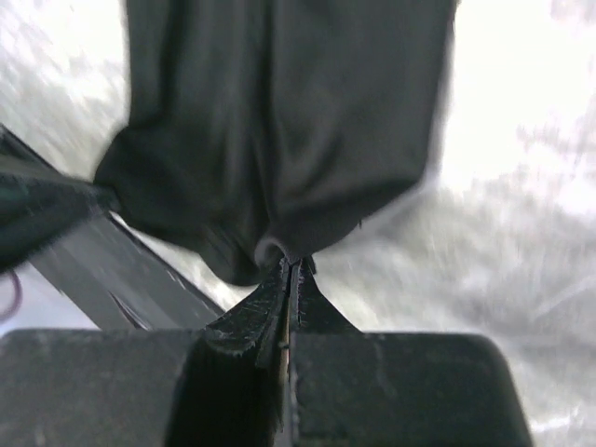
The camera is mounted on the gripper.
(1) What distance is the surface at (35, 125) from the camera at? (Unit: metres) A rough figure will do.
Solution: The surface at (35, 125) sits about 0.34m away.
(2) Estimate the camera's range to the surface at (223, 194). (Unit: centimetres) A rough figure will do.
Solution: 23cm from the camera.
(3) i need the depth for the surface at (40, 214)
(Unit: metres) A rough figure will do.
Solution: Roughly 0.20m from the viewpoint.
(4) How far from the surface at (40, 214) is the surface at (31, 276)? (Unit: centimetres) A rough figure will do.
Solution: Looks like 28cm.
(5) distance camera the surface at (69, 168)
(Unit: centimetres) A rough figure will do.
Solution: Depth: 33cm.
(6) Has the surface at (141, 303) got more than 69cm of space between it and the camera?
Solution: no
